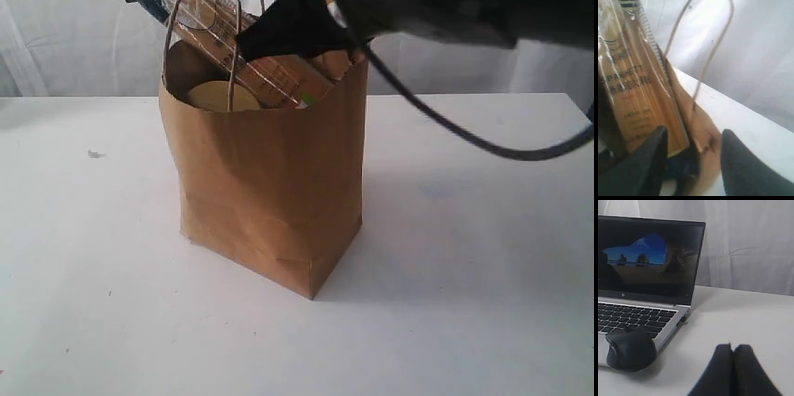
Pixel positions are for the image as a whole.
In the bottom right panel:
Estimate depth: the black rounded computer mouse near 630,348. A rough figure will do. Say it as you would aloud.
Forty-six centimetres
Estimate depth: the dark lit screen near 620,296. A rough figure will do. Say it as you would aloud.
Sixty-eight centimetres
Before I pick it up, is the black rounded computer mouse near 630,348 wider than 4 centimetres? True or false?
True
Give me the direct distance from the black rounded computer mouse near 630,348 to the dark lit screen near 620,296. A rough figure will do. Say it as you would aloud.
Twenty-five centimetres
